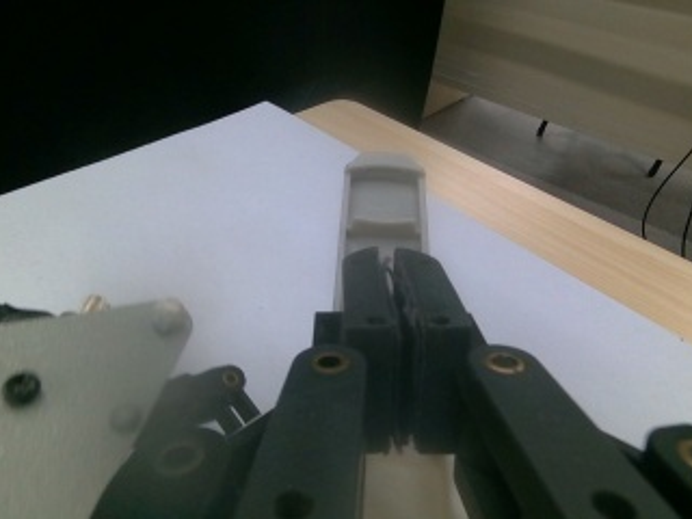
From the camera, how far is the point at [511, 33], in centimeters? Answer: About 128.3 cm
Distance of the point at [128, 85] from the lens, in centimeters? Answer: About 65.9 cm
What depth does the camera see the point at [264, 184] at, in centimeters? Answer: About 36.2 cm
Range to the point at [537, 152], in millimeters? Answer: About 1702 mm
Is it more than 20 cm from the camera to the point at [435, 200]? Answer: Yes
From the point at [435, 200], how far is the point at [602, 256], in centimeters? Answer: About 12.5 cm
